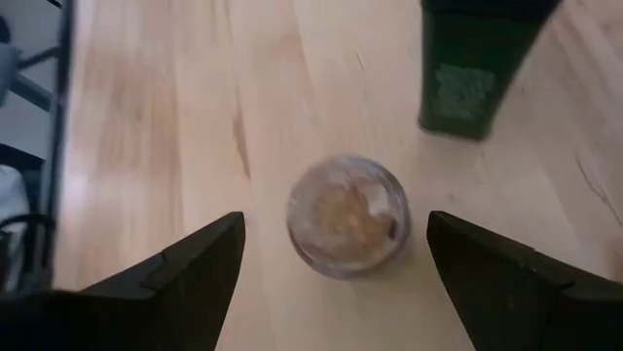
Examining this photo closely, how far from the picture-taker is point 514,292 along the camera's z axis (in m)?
0.07

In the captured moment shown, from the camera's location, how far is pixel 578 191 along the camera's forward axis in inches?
4.92

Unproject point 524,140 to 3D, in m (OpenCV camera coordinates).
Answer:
(0.093, -0.015, 0.136)

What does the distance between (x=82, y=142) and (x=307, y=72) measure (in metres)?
0.17

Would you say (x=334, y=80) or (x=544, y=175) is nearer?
(x=544, y=175)

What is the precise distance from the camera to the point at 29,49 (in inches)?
11.01

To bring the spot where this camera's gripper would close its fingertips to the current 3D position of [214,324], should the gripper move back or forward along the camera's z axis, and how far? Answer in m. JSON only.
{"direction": "back", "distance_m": 0.029}

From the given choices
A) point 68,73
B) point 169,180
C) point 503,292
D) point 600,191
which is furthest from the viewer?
point 68,73

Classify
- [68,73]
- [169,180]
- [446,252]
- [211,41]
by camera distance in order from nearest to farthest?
[446,252], [169,180], [211,41], [68,73]

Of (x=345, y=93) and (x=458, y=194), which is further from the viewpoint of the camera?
(x=345, y=93)

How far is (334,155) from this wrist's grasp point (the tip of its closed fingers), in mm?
59

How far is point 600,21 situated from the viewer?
140mm

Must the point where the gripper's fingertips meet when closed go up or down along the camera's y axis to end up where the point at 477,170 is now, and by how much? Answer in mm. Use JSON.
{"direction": "up", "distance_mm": 21}

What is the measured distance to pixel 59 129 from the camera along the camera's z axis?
23.6 cm

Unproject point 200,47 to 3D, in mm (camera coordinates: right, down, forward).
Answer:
(-74, -87, 213)

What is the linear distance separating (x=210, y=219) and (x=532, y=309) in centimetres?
14.8

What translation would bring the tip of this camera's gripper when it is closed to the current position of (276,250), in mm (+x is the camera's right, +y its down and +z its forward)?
(-27, 18, 47)

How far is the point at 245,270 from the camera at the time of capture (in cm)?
15.9

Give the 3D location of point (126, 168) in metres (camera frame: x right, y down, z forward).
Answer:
(-0.118, -0.005, 0.203)

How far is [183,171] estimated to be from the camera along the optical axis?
18.8cm

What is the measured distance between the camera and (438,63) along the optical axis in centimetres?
9.9

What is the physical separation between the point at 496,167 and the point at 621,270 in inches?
2.15

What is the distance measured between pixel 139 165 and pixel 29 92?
152 mm

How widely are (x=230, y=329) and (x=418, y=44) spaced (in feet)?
0.56

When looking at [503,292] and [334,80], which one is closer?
[503,292]

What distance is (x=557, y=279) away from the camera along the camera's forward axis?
6.1 cm

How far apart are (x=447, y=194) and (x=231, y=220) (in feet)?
0.32
